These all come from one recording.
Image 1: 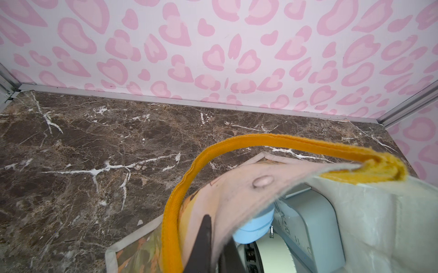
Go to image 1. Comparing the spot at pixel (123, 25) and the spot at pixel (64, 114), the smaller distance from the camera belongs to the spot at pixel (123, 25).
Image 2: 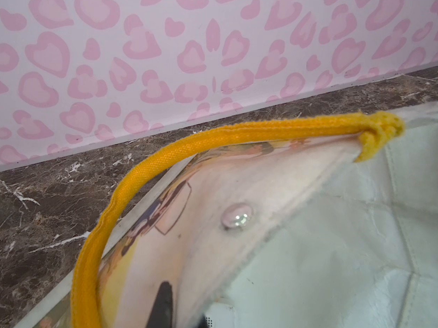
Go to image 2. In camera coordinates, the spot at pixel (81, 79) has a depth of 41.9 centimetres.
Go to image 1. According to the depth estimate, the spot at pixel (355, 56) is 38.1 centimetres from the camera.
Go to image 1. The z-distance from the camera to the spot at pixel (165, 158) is 36.4 centimetres.
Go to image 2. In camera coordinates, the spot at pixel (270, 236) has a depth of 7.8 centimetres.
